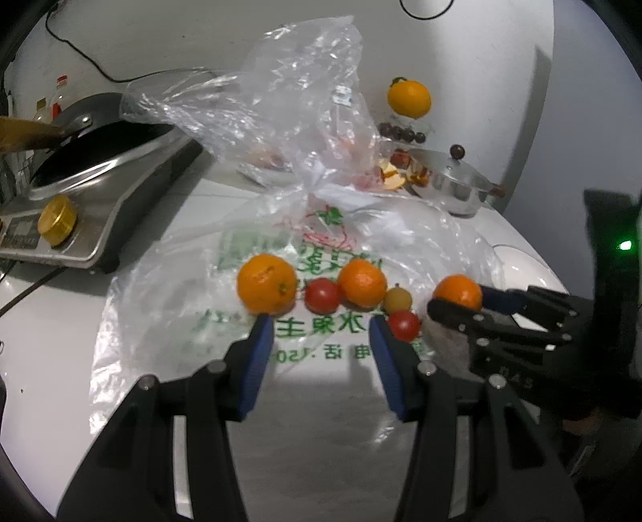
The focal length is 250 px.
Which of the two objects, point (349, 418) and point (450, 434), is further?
point (349, 418)

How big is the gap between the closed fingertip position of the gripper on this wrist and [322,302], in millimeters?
51

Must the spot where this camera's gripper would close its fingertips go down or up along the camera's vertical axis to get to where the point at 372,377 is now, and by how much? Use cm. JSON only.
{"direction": "down", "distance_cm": 4.8}

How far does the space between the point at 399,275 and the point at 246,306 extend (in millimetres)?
149

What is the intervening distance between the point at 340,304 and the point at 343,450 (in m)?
0.117

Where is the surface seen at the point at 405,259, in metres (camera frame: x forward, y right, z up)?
(0.235, 0.086, 0.000)

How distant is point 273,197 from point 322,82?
0.171 m

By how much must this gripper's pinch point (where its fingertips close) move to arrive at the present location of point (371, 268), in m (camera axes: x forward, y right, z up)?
(0.057, 0.041, 0.028)

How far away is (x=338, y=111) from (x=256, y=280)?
25.1 cm

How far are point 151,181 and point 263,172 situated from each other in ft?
0.480

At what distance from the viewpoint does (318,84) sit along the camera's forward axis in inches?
9.82

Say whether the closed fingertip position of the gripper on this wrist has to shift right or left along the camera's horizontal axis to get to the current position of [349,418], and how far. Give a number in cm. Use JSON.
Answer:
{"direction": "right", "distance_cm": 1.9}

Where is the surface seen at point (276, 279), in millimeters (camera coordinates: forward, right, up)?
(163, -29, -13)

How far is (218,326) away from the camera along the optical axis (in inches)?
6.60

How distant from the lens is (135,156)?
0.202m

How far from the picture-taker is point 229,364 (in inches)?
3.13

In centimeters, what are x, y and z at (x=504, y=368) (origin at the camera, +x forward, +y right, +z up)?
(8.4, 8.9, -5.2)

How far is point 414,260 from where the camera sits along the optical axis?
23.0 cm

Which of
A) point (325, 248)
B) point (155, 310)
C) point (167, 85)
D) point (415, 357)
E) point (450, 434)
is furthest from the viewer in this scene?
point (167, 85)

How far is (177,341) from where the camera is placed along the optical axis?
0.149 m

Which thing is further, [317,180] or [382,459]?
[317,180]

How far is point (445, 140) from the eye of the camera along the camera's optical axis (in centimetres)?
59.5

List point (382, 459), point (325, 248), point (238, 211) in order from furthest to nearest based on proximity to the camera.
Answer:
point (325, 248) → point (238, 211) → point (382, 459)

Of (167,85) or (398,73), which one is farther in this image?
(398,73)

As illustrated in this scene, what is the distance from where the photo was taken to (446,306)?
155 mm

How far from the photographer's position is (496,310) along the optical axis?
0.159 meters

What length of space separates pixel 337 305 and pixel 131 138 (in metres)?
0.357
